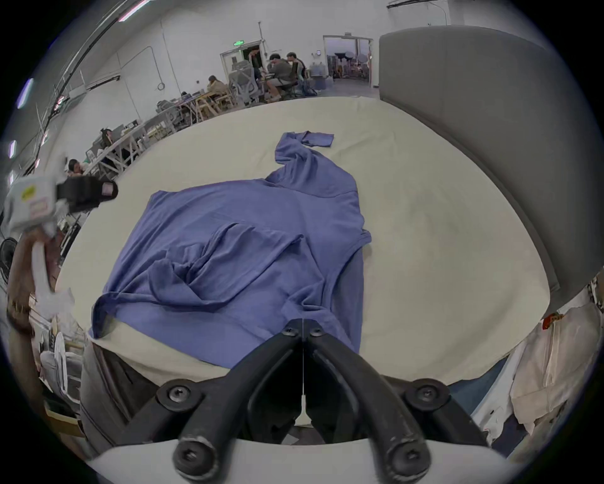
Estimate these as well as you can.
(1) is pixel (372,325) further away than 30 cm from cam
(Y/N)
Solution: N.
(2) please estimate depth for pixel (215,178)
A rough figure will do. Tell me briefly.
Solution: Looks like 41 cm.
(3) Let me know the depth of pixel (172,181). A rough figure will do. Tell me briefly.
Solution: Approximately 47 cm.
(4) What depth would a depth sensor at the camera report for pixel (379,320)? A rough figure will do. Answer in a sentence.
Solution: I'd estimate 18 cm.
